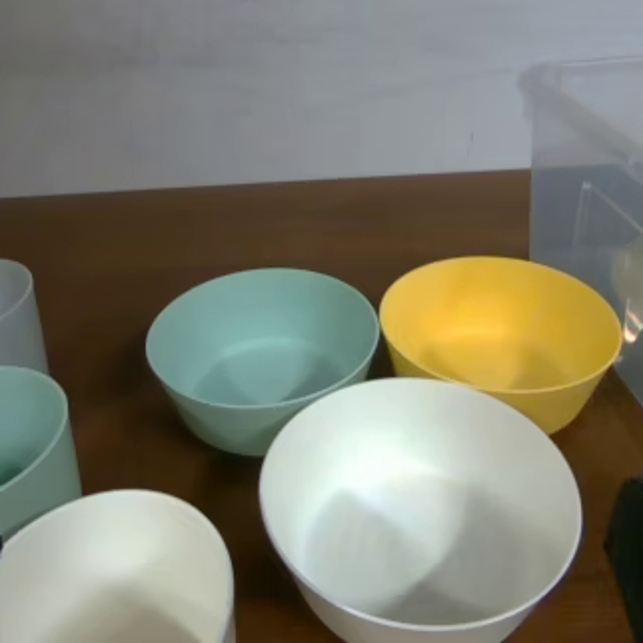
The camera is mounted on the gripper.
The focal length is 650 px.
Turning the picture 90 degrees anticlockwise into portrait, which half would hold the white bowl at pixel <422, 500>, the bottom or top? top
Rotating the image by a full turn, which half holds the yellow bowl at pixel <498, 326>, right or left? right
